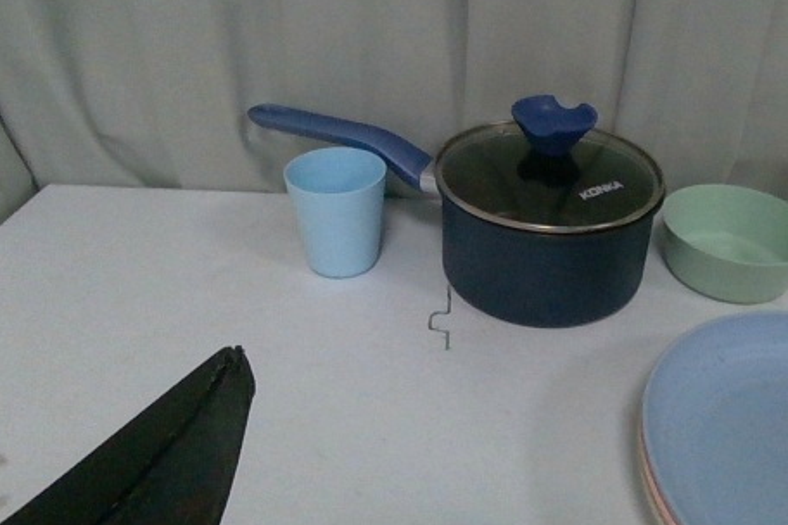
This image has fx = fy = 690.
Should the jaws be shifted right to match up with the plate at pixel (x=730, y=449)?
yes
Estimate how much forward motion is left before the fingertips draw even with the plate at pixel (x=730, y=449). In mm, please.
195
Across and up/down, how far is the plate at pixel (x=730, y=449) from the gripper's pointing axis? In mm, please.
150 to the right, 249 down
